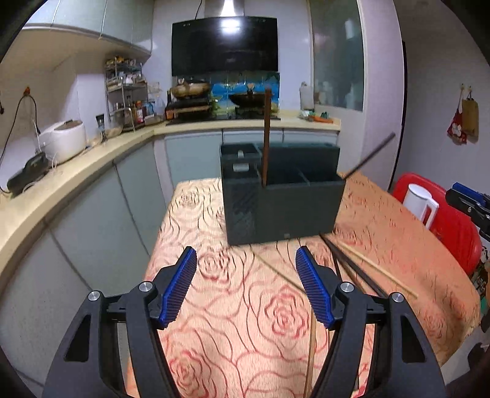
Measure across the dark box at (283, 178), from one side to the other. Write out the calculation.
Real size ≈ 16.9 cm
Opposite edges: (281, 142), (287, 239)
Size in the image = sqrt((287 - 281)^2 + (239 - 142)^2) = 97 px
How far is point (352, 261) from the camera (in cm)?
27.6
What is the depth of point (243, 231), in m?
0.32
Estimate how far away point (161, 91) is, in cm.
131.7
